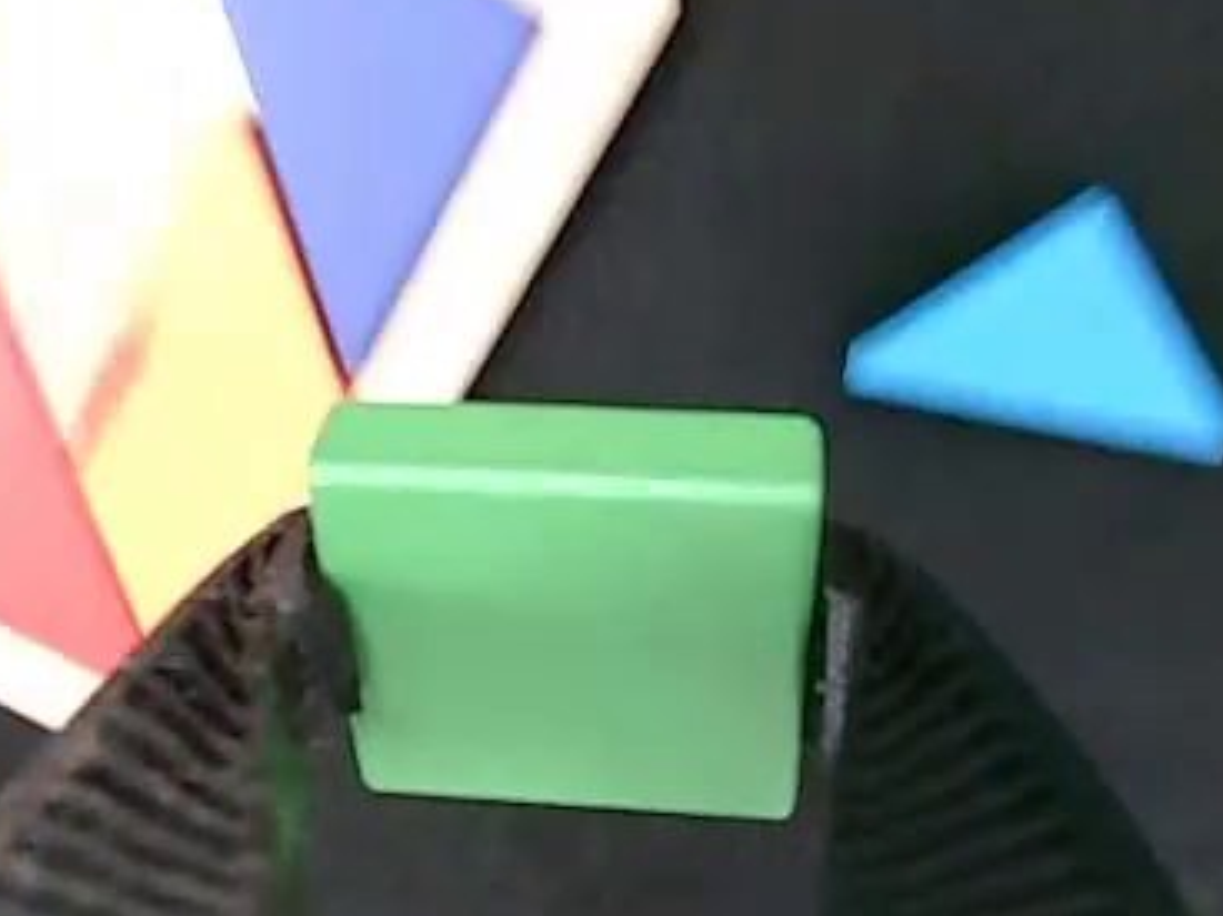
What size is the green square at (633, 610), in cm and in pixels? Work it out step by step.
True span: about 3.7 cm
Endpoints: (349, 599), (808, 617)
Span in the image = sqrt((808 - 349)^2 + (617 - 599)^2) = 459 px
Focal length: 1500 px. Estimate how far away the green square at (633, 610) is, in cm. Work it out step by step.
Distance = focal length * true span / span in the image = 1500 * 3.7 / 459 = 12.1 cm
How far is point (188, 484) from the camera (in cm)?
18.0
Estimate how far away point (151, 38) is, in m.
0.160
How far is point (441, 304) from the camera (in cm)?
17.3
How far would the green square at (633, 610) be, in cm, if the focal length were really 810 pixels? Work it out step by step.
Distance = focal length * true span / span in the image = 810 * 3.7 / 459 = 6.5 cm
